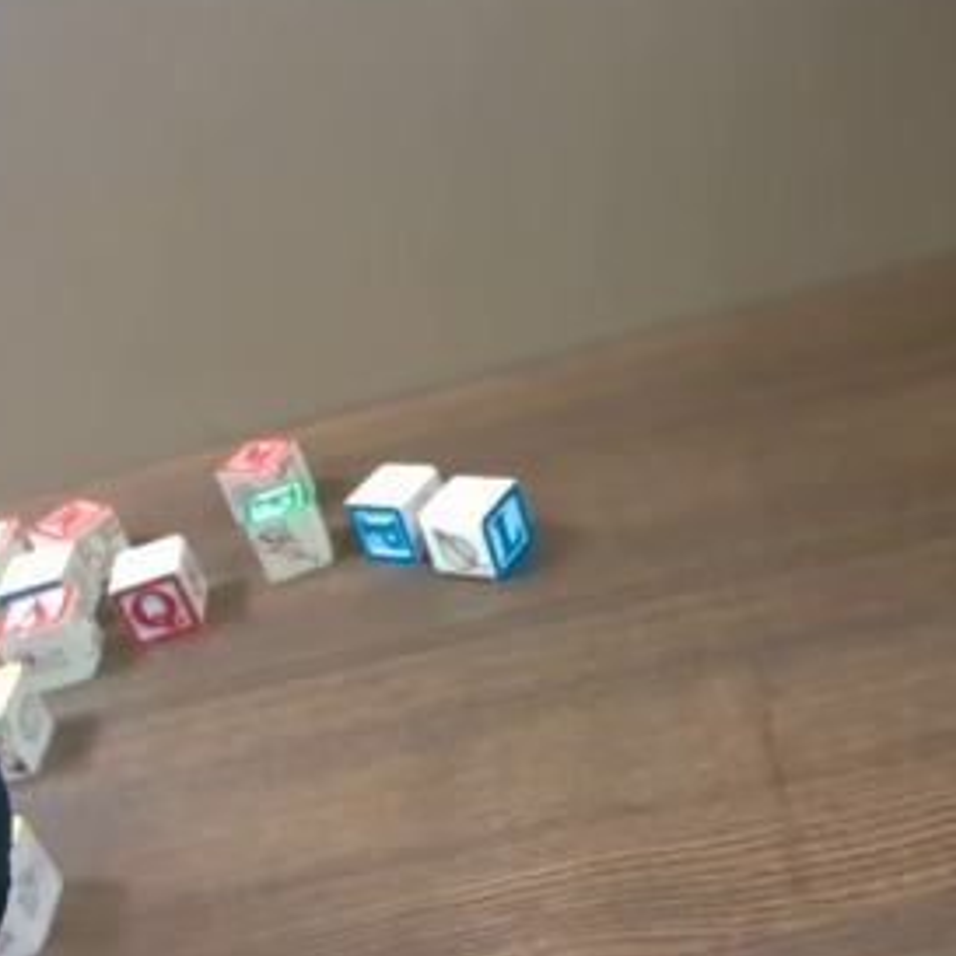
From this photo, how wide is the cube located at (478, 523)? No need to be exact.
4 centimetres or so.
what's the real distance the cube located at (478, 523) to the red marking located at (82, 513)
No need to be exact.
About 21 centimetres, straight-line.
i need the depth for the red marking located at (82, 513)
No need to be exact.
Approximately 53 centimetres.
